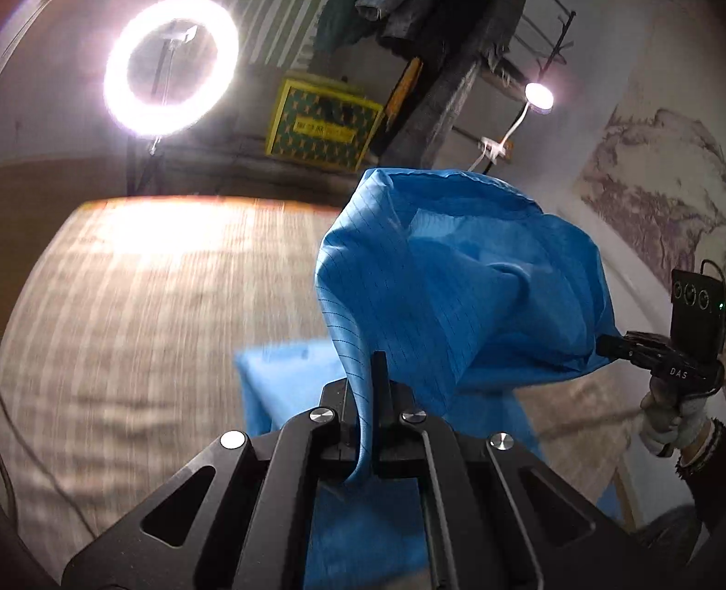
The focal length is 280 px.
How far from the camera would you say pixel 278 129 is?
2.552 feet

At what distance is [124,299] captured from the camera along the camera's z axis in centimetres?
23.6

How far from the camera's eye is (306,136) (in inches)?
32.11

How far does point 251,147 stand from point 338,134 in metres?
0.312

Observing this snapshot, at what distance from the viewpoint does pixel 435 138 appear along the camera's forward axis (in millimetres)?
811

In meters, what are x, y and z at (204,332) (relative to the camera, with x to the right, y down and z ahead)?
(-0.159, 0.038, 0.253)

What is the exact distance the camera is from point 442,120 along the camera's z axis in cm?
74.6

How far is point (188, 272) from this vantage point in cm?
29.6

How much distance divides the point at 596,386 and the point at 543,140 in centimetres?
146.7

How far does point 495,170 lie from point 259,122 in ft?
4.919

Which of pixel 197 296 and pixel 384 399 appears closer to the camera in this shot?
pixel 384 399

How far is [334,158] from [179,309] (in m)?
0.817

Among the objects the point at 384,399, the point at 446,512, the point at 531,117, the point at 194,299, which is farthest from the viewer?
the point at 531,117

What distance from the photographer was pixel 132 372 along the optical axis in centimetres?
19.3

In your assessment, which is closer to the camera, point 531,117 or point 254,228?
point 254,228

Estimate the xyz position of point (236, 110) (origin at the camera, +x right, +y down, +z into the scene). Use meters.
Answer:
(-0.439, -0.629, 0.754)

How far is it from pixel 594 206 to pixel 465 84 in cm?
88.5

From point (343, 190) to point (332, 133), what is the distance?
530 mm

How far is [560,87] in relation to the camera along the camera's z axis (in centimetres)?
105.6

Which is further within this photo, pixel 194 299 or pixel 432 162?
pixel 432 162

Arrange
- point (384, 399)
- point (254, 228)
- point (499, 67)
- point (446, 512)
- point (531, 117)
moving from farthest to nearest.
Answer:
point (531, 117), point (499, 67), point (254, 228), point (384, 399), point (446, 512)

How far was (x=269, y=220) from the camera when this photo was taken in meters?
0.426

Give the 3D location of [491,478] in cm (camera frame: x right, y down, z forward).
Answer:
(3.4, 4.9, 5.8)
